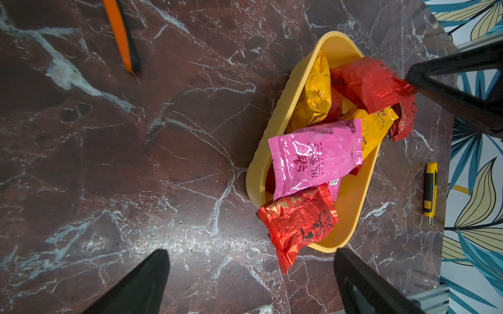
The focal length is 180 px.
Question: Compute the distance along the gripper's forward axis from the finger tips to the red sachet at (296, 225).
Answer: Something like 0.052 meters.

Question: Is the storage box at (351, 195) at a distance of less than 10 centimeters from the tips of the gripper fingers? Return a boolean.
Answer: False

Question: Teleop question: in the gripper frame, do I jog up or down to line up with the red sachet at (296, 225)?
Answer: Move down.

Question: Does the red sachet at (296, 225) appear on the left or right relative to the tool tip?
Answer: Right, judging by the image.

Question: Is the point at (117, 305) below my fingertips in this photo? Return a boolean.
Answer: True.

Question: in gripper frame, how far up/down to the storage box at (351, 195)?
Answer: Move 0.075 meters down.

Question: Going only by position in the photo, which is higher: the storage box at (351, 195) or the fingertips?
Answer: In the photo, the storage box at (351, 195) appears higher than the fingertips.

